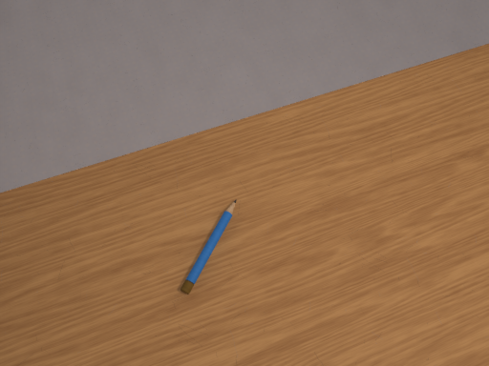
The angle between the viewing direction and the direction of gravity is 29 degrees.
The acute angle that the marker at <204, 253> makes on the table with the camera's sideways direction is 64 degrees.
